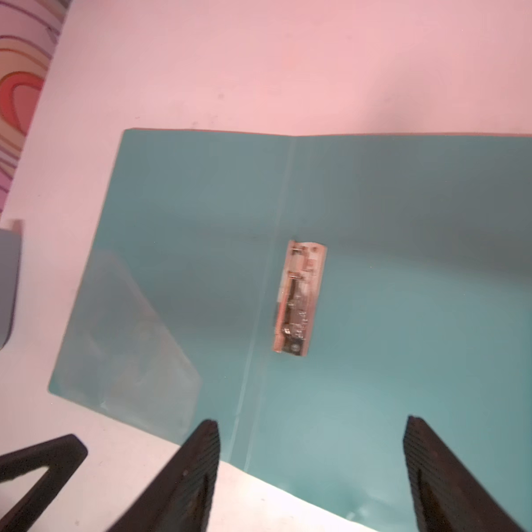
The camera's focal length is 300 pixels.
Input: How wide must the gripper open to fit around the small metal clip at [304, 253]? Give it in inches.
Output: 1.5 inches
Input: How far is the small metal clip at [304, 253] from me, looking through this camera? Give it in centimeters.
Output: 28.8 centimeters
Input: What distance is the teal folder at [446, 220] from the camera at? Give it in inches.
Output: 10.1 inches
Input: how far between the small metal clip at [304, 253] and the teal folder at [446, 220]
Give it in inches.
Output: 5.1 inches
